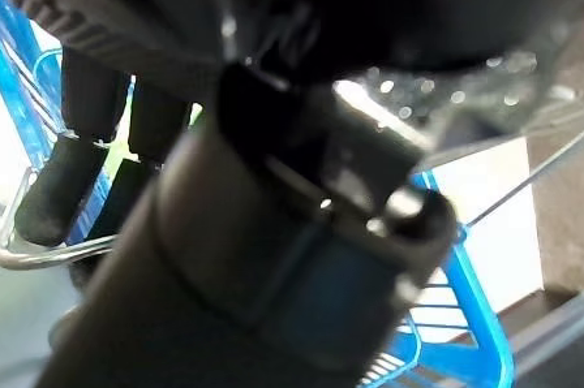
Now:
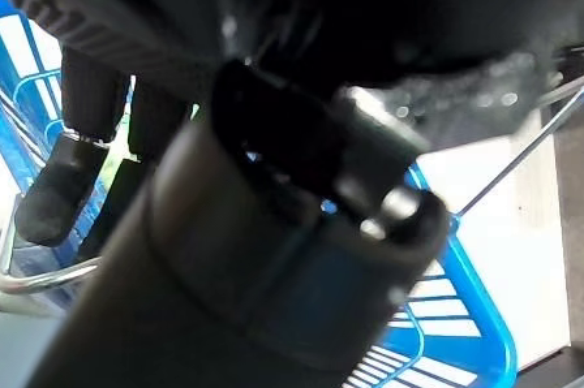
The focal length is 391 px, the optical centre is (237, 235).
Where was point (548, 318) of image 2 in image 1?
[521, 269]
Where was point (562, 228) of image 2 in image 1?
[531, 176]
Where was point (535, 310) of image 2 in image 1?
[507, 256]
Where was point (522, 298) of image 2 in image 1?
[495, 246]
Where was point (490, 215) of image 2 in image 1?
[462, 167]
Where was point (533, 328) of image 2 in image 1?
[507, 274]
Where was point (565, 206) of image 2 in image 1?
[532, 155]
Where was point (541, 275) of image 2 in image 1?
[512, 223]
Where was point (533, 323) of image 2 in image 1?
[507, 269]
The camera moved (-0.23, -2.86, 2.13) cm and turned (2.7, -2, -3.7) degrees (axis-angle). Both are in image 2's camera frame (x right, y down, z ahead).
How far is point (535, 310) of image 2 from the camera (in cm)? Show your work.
Match in image 1: (507, 256)
Lens distortion: small
Corrected for the turn = (507, 256) rotated by (-2.7, 2, 3.7) degrees = (526, 294)
Disparity in y = 294 − 310 = -16 px
Pixels from centre = 294 − 235 = 59 px
Depth = (focal length × move down − pixels from centre × move ahead) ÷ disparity = (391 × (-2.86) − 59 × 2.13) ÷ (-16) = (-1118.26 − 125.67) ÷ (-16) = -1243.93 ÷ (-16) = 77.7 cm
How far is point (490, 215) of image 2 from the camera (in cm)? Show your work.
Match in image 1: (462, 167)
Lens distortion: small
Corrected for the turn = (462, 167) rotated by (-2.7, 2, 3.7) degrees = (482, 200)
Disparity in y = 200 − 215 = -15 px
Pixels from centre = 200 − 235 = -35 px
Depth = (focal length × move down − pixels from centre × move ahead) ÷ disparity = (391 × (-2.86) − (-35) × 2.13) ÷ (-15) = (-1118.26 − (-74.55)) ÷ (-15) = -1043.71 ÷ (-15) = 69.6 cm
